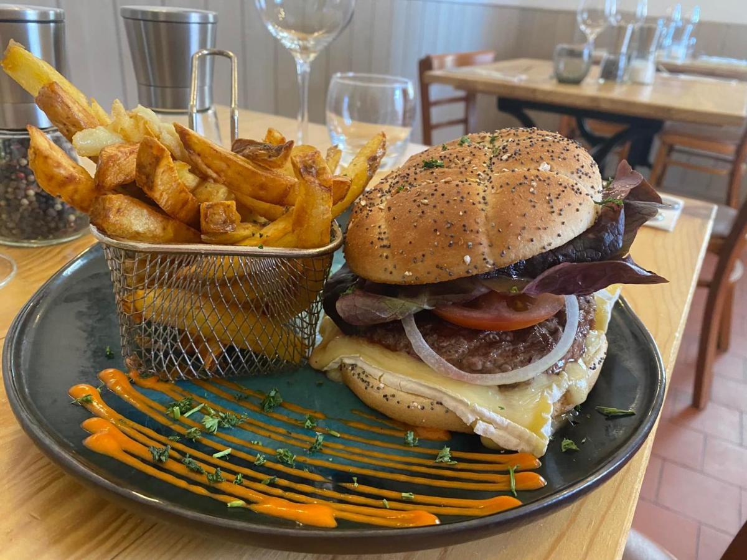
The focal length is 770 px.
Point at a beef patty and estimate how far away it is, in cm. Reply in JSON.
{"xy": [488, 343], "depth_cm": 32.3}
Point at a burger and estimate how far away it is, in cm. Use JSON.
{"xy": [483, 284], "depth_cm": 31.7}
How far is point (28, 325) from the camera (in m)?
0.325
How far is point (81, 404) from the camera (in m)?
0.286
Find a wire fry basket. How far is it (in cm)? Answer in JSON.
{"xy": [216, 307], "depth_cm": 31.1}
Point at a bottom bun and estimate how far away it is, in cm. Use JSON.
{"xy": [437, 410], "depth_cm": 30.7}
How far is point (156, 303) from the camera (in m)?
0.306
